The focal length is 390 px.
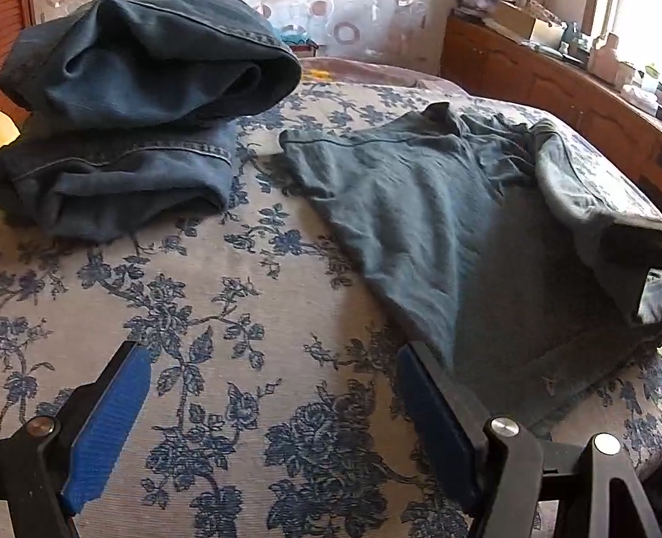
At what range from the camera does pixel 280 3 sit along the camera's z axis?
1.728m

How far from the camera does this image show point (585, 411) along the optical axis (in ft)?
0.544

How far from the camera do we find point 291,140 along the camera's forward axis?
0.943 ft

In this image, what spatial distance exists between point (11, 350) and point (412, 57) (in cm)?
242.0

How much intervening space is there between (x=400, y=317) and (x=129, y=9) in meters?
0.204

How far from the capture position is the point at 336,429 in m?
0.150

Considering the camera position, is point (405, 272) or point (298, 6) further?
point (298, 6)

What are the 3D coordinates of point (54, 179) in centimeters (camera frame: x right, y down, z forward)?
(-14.6, -4.7, 16.6)

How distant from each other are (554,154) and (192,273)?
0.327m

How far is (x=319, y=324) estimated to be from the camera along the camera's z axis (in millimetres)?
187

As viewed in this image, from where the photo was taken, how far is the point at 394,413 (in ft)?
0.522

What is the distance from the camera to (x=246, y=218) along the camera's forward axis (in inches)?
9.16

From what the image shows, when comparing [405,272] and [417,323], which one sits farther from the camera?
[405,272]

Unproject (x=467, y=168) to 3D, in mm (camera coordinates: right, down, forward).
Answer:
(119, -84, 315)

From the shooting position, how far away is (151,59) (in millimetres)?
172

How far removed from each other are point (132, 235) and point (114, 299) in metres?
0.050

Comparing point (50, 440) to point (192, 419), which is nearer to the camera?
point (50, 440)

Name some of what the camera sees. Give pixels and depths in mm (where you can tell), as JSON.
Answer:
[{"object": "flowered bed cover", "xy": [219, 305], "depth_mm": 185}, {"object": "wooden counter", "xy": [599, 102]}]
